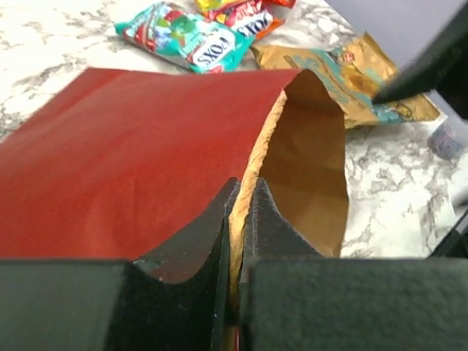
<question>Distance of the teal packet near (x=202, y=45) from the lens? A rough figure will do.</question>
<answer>Roughly 60 cm from the viewpoint.</answer>
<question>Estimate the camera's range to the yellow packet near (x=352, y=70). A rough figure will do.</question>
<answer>About 74 cm.</answer>
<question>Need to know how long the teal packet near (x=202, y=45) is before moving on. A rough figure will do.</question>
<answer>Looks like 16 cm.</answer>
